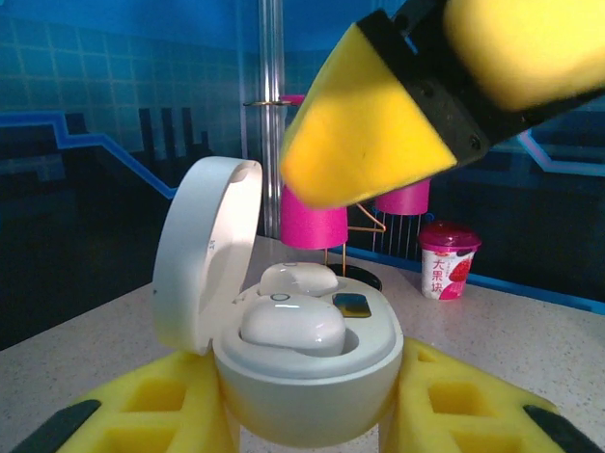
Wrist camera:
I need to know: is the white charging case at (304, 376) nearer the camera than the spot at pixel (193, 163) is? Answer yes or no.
yes

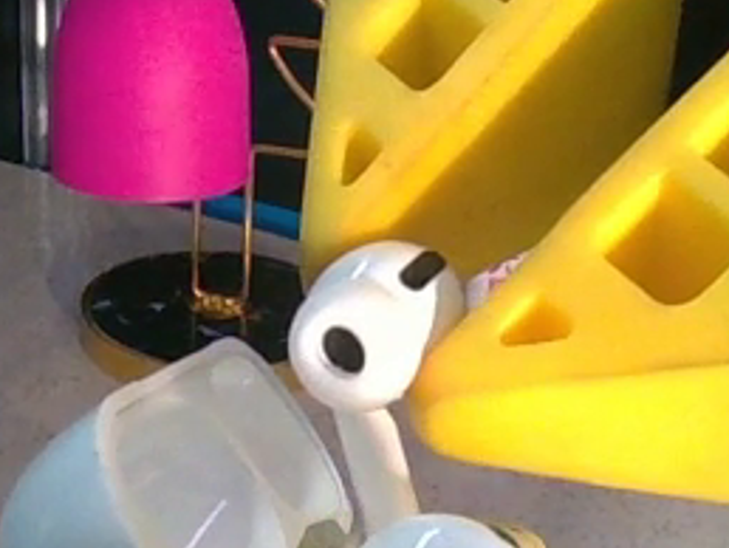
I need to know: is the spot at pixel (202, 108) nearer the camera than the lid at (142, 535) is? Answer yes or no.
no

